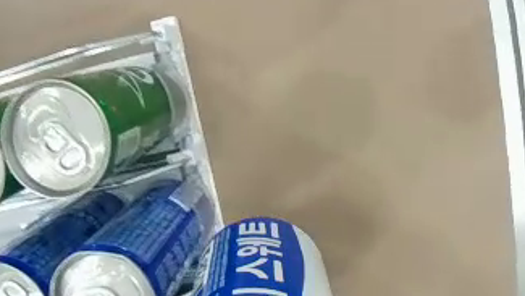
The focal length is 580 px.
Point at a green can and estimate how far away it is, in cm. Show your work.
Pixel: (75, 130)
Endpoints: (66, 80), (117, 168)
Size in pixels = √((117 − 66)² + (168 − 80)²) = 102 px
True size ≈ 4.4 cm
Depth = focal length × true size / size in pixels = 580 × 4.4 / 102 = 25.0 cm
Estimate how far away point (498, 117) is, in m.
0.351
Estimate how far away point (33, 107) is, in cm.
23.4
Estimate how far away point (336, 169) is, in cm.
37.2
